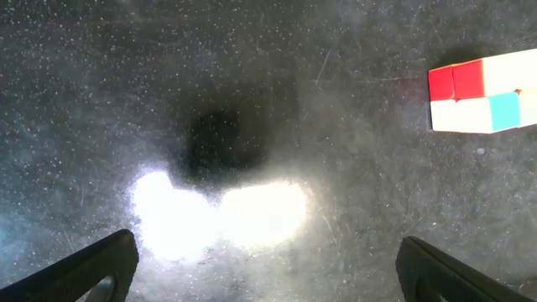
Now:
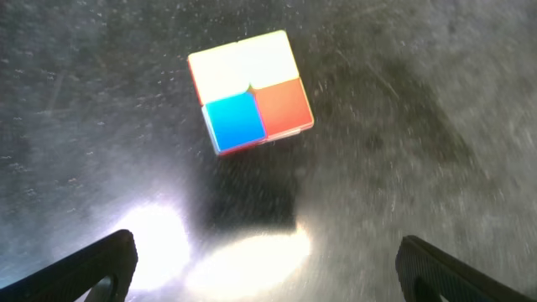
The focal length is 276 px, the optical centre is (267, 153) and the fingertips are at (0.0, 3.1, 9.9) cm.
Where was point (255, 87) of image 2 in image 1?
[521, 88]
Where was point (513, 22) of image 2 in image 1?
out of view
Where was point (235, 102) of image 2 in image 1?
[508, 97]
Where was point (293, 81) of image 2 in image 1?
out of view
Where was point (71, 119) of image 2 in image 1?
[332, 89]
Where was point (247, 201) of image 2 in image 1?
[442, 169]
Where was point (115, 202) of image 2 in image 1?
[354, 159]
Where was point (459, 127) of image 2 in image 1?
out of view
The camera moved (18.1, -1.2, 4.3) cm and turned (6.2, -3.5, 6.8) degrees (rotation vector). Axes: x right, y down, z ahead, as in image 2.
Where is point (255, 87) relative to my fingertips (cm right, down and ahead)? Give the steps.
Same point in image 1: (521, 88)
Lens distortion: small
With the camera's turn undone = (521, 88) rotated by (-6.2, 3.5, -6.8) degrees = (538, 85)
Disparity in x = 538 - 255 = 283 px
Pixels from centre = 538 - 267 = 271 px
Depth = (focal length · move right - pixels from centre · move ahead) / disparity = (276 · 18.1 - 271 · 4.3) / 283 = (4995.6 - 1165.3) / 283 = 3830.3 / 283 = 13.5 cm
Right of the camera = (x - centre x) · depth / focal length = (255 - 267) · 13.5 / 276 = -0.6 cm
Down from the camera = (y - centre y) · depth / focal length = (87 - 153) · 13.5 / 276 = -3.2 cm
Offset = (right, down, depth) - fingertips = (-0.6, -3.2, 13.5) - (0.0, 3.1, 9.9) = (-0.6, -6.3, 3.6) cm
Would the fingertips close on that exact spot? no
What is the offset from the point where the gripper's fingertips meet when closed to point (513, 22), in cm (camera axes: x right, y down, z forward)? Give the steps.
Same point in image 1: out of view, so can't triangulate
Depth ≈ 20.7 cm
Right of the camera ≈ 18.7 cm
Down from the camera ≈ -10.0 cm
Offset = (right, down, depth) - fingertips = (18.7, -10.0, 20.7) - (0.0, 3.1, 9.9) = (18.7, -13.1, 10.8) cm
Would the fingertips close on that exact spot? no
